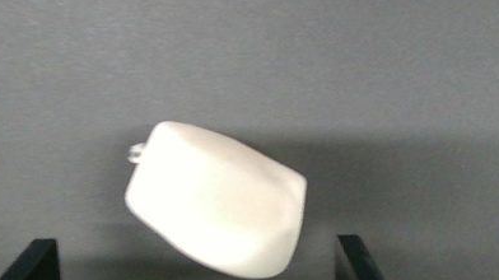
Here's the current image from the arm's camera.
wrist view, how much up or down to line the jaws with the bun at (217, 200), in cm?
up 2.3
how far is the bun at (217, 200) off the gripper centerline, left or right, in cm?
right 0.6
Estimate how far from the lens the bun at (217, 200) is. Give it in cm. Digits only.
16.6
